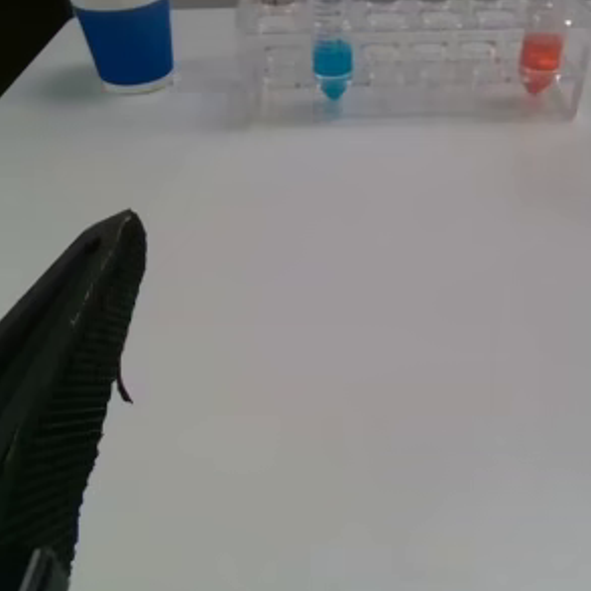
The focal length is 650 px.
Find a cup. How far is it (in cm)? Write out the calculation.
Location: (138, 29)
Opposite edges: (81, 22), (170, 18)
Span in pixels = sqrt((170 - 81)^2 + (22 - 18)^2) = 89 px
Physical span ≈ 6.3 cm
Depth = focal length * physical span / span in pixels = 650 * 6.3 / 89 = 46.0 cm
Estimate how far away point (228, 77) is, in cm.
52.9
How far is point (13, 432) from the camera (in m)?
0.07
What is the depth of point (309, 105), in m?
0.47
